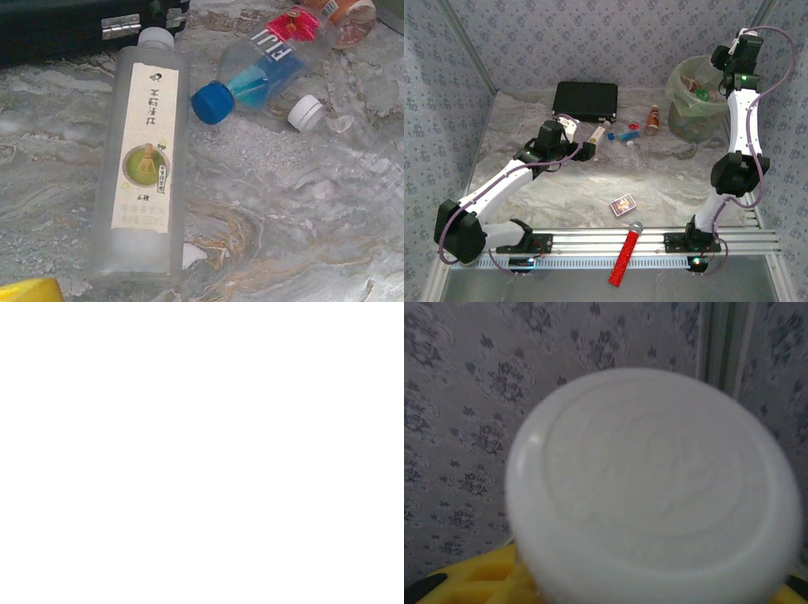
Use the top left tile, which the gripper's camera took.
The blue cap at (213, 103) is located 0.212 m from the end effector's fingertips.
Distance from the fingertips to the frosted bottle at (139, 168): 0.156 m.
